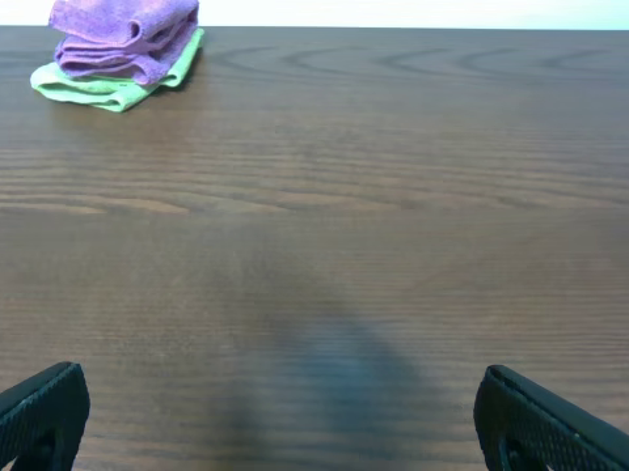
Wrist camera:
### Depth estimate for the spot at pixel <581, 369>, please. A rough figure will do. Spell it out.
Twenty-five centimetres

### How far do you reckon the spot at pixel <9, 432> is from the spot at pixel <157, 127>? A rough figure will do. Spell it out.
Thirty-five centimetres

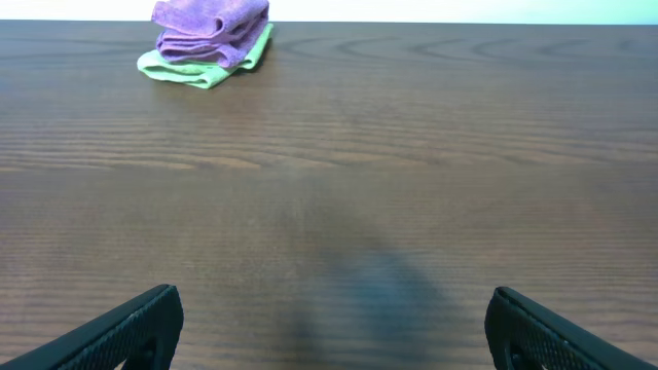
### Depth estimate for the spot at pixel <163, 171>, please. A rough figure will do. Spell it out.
Thirty-one centimetres

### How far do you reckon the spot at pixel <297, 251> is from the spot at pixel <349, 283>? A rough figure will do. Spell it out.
Five centimetres

